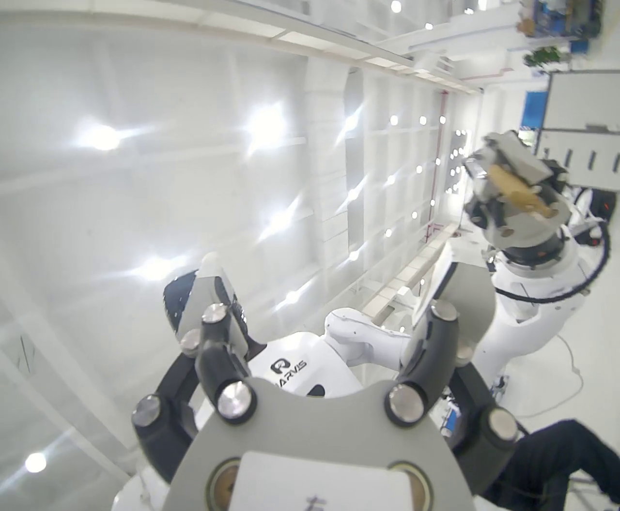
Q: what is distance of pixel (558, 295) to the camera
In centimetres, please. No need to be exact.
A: Approximately 28 cm.
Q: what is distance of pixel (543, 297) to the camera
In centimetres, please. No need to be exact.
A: Approximately 29 cm.
